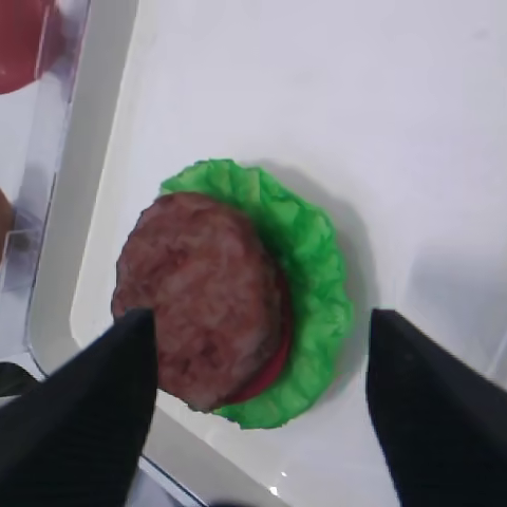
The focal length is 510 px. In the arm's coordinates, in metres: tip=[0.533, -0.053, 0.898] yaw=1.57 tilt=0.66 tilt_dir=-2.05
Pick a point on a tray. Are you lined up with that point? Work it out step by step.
Tray: at (413, 118)
Spot straight below the gripper: (410, 278)
Error right in the image: about 0.000 m
Error up in the image: about 0.064 m
Image right, in the arm's axes = (cos(yaw), sin(yaw)) = (cos(1.57), sin(1.57)) = (0.001, 1.000)
Image up, in the arm's axes = (-sin(yaw), cos(yaw)) = (-1.000, 0.001)
Move = error right * image right + error up * image up = 0.000 * (0.001, 1.000) + 0.064 * (-1.000, 0.001) = (-0.064, 0.000) m
Target = tip + move = (0.533, -0.053) + (-0.064, 0.000) = (0.469, -0.053) m
Distance to move = sqrt((-0.064)^2 + 0.000^2) = 0.064 m
Lined up (within 0.02 m)? 0.064 >= 0.02, so no
